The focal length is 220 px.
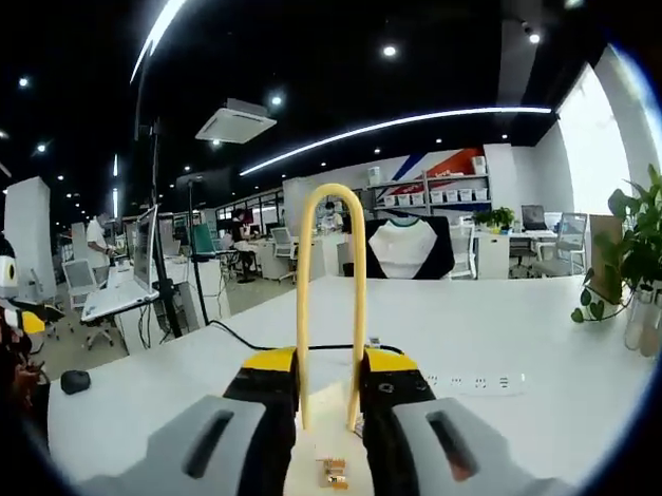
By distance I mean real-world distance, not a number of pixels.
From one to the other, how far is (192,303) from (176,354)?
1.592 m

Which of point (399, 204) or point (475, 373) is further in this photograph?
point (399, 204)

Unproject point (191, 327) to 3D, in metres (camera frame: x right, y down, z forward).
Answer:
(-1.357, 0.777, 1.760)

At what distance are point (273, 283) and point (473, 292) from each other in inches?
141.69

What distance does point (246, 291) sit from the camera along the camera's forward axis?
3.392 m

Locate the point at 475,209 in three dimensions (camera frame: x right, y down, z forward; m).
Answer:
(2.885, -0.770, 3.719)

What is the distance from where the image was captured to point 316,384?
313 millimetres

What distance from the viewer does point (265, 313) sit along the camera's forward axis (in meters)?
0.637

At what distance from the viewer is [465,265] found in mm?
1916

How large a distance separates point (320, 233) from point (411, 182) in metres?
2.329

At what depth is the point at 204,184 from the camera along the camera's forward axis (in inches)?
63.50

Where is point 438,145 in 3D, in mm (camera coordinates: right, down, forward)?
(2405, -2298, 4167)

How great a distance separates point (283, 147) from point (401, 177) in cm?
274.2

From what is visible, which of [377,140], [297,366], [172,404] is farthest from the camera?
[377,140]

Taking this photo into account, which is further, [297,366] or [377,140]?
[377,140]

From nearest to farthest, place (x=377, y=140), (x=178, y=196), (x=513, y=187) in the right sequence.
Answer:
(x=178, y=196) < (x=513, y=187) < (x=377, y=140)

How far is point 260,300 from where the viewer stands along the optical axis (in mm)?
2946

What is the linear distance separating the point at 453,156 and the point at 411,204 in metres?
1.498

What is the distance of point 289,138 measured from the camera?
397.8 centimetres

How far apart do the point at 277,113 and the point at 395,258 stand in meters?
3.195

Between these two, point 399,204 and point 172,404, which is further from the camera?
point 399,204

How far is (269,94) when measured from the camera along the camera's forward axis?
245.4 cm

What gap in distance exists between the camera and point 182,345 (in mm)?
421
